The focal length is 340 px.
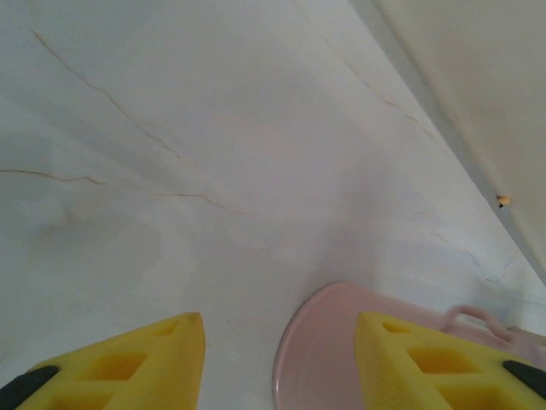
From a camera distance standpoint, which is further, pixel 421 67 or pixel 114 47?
pixel 421 67

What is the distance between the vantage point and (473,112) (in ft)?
0.953

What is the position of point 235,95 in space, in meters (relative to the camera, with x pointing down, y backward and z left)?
(-0.048, -0.147, 0.017)

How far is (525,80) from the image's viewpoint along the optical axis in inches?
9.57

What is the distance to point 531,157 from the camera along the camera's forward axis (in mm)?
318

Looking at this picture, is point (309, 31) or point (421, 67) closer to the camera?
point (309, 31)

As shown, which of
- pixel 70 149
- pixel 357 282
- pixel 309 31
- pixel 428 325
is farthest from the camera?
pixel 428 325

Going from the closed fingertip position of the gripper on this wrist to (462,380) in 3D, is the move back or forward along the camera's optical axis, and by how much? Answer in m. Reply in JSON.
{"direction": "back", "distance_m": 0.035}

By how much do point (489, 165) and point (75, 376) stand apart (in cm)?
40.0

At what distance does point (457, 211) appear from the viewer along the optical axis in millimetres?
304

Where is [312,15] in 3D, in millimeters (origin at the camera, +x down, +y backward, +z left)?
(-97, -172, -20)

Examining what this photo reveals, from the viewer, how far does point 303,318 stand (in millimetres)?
185

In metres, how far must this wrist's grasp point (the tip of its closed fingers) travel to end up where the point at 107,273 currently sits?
0.068

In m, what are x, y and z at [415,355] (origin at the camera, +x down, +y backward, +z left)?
(0.032, -0.070, -0.030)

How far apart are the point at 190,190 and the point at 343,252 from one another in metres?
0.106

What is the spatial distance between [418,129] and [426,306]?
0.480 feet

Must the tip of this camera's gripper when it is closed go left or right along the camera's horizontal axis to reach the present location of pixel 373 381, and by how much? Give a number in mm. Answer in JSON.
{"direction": "right", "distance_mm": 22}

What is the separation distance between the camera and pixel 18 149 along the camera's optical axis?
10.1 centimetres

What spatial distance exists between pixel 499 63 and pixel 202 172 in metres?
0.232

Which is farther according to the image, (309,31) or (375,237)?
(375,237)

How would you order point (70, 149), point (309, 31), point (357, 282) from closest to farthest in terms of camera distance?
point (70, 149), point (309, 31), point (357, 282)

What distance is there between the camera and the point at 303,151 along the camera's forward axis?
0.576 ft

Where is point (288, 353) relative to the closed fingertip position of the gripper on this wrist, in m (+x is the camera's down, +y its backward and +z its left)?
(0.045, -0.087, -0.007)

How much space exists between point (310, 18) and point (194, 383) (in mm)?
170

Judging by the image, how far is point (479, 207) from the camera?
0.339m

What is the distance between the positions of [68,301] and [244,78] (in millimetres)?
112

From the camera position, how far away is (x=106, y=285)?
0.120m
